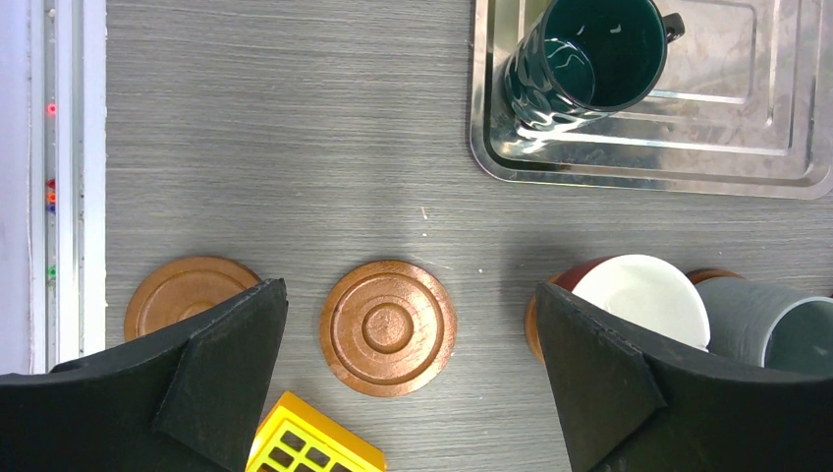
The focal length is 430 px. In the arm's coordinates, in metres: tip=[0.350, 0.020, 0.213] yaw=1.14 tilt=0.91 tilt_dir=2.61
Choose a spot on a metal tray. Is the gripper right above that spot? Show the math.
Metal tray: at (727, 133)
Going straight down, the gripper lands at: (383, 268)
Offset right in the image ≈ 0.310 m
Offset up in the image ≈ 0.120 m
Image right, in the arm's axes = (cos(yaw), sin(yaw)) = (cos(1.14), sin(1.14)) = (0.418, 0.909)
Image up, in the arm's axes = (-sin(yaw), cos(yaw)) = (-0.909, 0.418)
Move = offset right * image right + offset up * image up = 0.310 * (0.418, 0.909) + 0.120 * (-0.909, 0.418) = (0.021, 0.332) m
Goal = tip + move = (0.350, 0.020) + (0.021, 0.332) = (0.371, 0.352) m
Length of the move = sqrt(0.021^2 + 0.332^2) = 0.333 m
Lined up (within 0.02 m)? 0.333 >= 0.02, so no
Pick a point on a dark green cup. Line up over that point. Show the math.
Dark green cup: at (585, 64)
Going straight down, the gripper lands at: (383, 268)
Offset right in the image ≈ 0.166 m
Offset up in the image ≈ 0.169 m
Image right, in the arm's axes = (cos(yaw), sin(yaw)) = (cos(1.14), sin(1.14)) = (0.418, 0.909)
Image up, in the arm's axes = (-sin(yaw), cos(yaw)) = (-0.909, 0.418)
Move = offset right * image right + offset up * image up = 0.166 * (0.418, 0.909) + 0.169 * (-0.909, 0.418) = (-0.084, 0.222) m
Goal = tip + move = (0.350, 0.020) + (-0.084, 0.222) = (0.266, 0.242) m
Length of the move = sqrt((-0.084)^2 + 0.222^2) = 0.237 m
Already lined up (within 0.02 m)? 0.237 >= 0.02, so no
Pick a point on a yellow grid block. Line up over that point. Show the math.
Yellow grid block: at (302, 442)
Going straight down, the gripper lands at: (383, 268)
Offset right in the image ≈ -0.060 m
Offset up in the image ≈ -0.126 m
Image right, in the arm's axes = (cos(yaw), sin(yaw)) = (cos(1.14), sin(1.14)) = (0.418, 0.909)
Image up, in the arm's axes = (-sin(yaw), cos(yaw)) = (-0.909, 0.418)
Move = offset right * image right + offset up * image up = -0.060 * (0.418, 0.909) + (-0.126) * (-0.909, 0.418) = (0.089, -0.107) m
Goal = tip + move = (0.350, 0.020) + (0.089, -0.107) = (0.439, -0.087) m
Length of the move = sqrt(0.089^2 + (-0.107)^2) = 0.139 m
Already lined up (within 0.02 m)? 0.139 >= 0.02, so no
